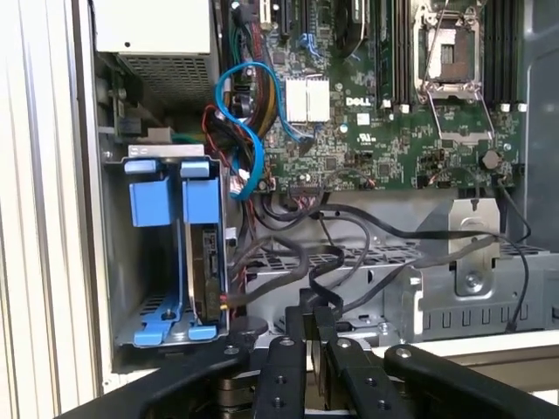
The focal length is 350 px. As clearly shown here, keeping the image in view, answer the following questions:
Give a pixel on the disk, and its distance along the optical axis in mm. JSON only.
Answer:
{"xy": [210, 271], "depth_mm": 216}

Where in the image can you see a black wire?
(338, 259)

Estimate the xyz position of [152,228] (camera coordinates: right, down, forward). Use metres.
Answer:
(-0.114, 0.013, 0.307)

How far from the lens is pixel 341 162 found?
14.07 inches

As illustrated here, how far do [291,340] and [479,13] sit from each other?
0.409 meters

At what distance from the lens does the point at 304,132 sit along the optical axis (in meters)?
0.349

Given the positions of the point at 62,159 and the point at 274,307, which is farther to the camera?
the point at 62,159

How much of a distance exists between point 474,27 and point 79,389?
0.571 m

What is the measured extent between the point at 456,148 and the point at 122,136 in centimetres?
33.2

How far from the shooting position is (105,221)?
0.661 feet

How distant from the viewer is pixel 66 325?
1.170 ft

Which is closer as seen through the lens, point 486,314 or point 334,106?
point 486,314

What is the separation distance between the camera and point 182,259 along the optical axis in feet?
0.786

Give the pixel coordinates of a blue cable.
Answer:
(248, 131)

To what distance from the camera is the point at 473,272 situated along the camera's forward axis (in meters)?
0.299

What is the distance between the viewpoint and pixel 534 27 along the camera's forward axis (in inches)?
14.77

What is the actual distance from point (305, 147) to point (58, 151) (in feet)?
0.809

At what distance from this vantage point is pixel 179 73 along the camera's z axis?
226 mm

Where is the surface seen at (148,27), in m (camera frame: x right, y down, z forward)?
(-0.074, -0.104, 0.191)
